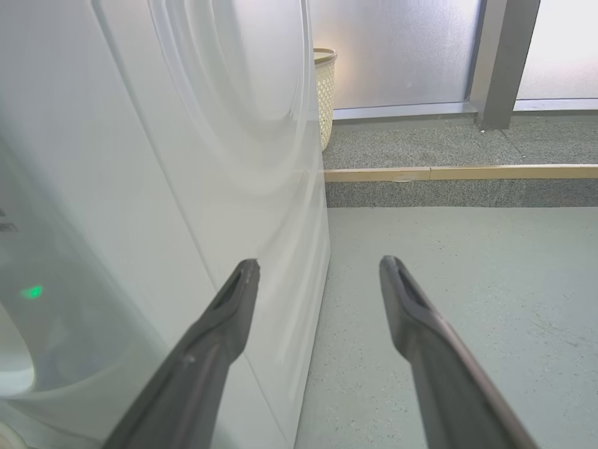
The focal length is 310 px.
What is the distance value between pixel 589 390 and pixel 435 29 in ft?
3.21

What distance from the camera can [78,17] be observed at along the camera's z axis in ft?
0.35

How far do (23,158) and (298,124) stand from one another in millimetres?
343

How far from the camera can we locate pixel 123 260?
135 millimetres

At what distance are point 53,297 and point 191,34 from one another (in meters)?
0.15

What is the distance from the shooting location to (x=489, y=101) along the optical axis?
87.9 centimetres

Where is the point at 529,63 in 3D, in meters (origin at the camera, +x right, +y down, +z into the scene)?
(0.718, -0.505, 0.891)

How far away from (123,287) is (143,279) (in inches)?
0.45

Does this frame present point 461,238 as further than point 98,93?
Yes

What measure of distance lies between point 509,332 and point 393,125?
0.70 meters

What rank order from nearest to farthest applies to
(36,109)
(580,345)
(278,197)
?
(36,109)
(278,197)
(580,345)

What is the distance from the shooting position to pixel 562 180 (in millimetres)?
744

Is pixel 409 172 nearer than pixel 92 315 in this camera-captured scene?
No

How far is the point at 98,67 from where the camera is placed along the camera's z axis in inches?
4.62

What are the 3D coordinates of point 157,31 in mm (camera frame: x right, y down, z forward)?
(-67, -91, 146)

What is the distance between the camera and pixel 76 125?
0.364ft

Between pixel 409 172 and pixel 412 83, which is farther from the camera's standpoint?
pixel 412 83

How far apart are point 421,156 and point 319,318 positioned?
1.800ft

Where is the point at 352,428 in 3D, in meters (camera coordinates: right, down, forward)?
(0.079, 0.307, 0.453)

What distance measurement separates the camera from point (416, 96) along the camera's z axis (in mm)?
1031

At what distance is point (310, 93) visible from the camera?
475mm

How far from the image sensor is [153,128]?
148 mm

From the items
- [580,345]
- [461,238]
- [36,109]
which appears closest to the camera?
[36,109]
